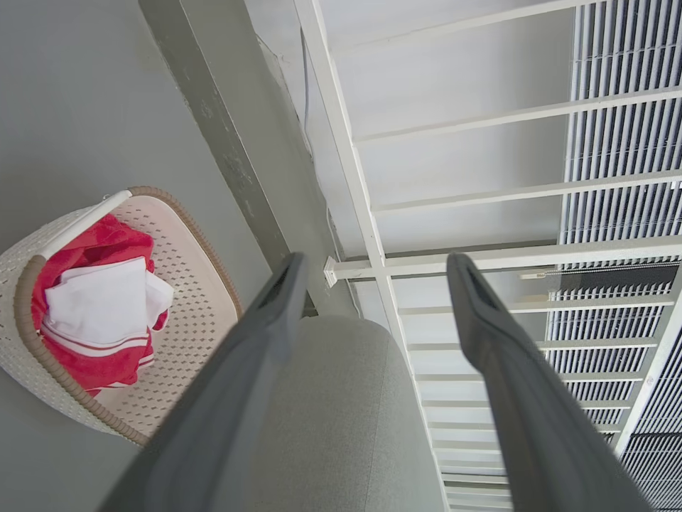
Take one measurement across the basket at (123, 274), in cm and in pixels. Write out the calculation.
True size ≈ 24.6 cm
Endpoints: (34, 394), (177, 203)
Size in pixels = √((177 − 34)² + (394 − 203)²) = 239 px
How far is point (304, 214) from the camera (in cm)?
93.3
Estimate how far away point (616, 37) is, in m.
0.63
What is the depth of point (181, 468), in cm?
5.3
